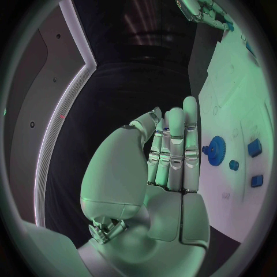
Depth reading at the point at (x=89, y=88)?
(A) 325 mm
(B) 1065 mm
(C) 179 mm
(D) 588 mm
(B) 1065 mm
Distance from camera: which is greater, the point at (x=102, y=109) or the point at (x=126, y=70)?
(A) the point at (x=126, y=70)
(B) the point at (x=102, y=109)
(A) the point at (x=126, y=70)
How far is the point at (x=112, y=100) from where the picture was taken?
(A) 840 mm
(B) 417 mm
(A) 840 mm
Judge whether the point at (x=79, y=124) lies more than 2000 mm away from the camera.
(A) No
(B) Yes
(A) No
